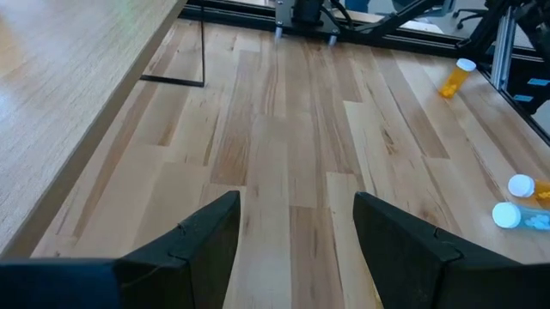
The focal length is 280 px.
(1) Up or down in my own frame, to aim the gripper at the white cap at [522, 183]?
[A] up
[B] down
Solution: [B] down
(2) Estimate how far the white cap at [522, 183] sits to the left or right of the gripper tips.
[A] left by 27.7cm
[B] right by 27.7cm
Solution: [B] right by 27.7cm
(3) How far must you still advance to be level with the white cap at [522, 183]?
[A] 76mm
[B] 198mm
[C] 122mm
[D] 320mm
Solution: [B] 198mm
